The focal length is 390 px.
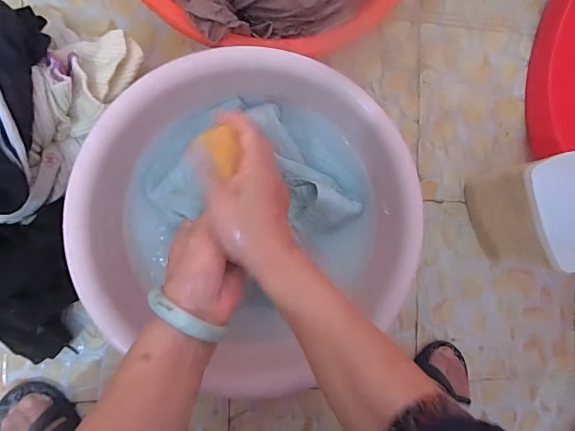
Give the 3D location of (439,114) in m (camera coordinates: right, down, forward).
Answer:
(0.254, -0.168, 0.633)

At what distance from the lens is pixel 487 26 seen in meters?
0.628

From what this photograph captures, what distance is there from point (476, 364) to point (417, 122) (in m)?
0.409

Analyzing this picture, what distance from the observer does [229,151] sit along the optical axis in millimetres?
345

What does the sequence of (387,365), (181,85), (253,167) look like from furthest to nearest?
1. (181,85)
2. (253,167)
3. (387,365)

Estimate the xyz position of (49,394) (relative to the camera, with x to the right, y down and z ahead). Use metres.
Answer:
(-0.322, 0.244, 0.563)

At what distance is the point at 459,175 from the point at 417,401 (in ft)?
1.472

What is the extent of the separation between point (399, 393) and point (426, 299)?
369mm

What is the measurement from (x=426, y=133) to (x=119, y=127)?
0.456 meters

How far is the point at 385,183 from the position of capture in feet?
1.651

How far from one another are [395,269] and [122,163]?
0.348 metres

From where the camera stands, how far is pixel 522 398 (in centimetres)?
61.9

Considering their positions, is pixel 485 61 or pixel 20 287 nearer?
pixel 20 287

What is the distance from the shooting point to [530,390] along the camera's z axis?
2.037 ft

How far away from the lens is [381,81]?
24.44 inches

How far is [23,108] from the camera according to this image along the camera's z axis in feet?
1.480

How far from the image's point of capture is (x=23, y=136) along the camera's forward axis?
0.452 m

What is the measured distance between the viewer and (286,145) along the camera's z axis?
0.538m

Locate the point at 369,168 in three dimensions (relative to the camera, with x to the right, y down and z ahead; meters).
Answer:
(0.109, -0.063, 0.511)

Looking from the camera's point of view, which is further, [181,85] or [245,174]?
[181,85]

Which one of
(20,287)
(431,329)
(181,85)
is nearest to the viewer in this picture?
(181,85)

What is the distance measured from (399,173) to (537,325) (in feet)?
1.317

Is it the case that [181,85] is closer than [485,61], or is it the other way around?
[181,85]
